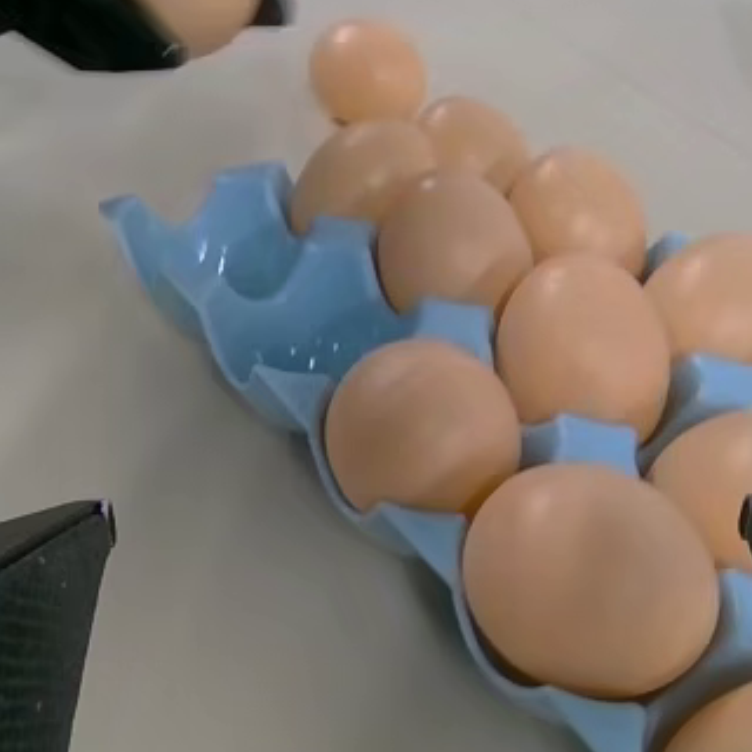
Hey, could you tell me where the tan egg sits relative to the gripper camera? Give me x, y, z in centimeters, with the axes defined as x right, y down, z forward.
(3.5, 2.3, 16.2)
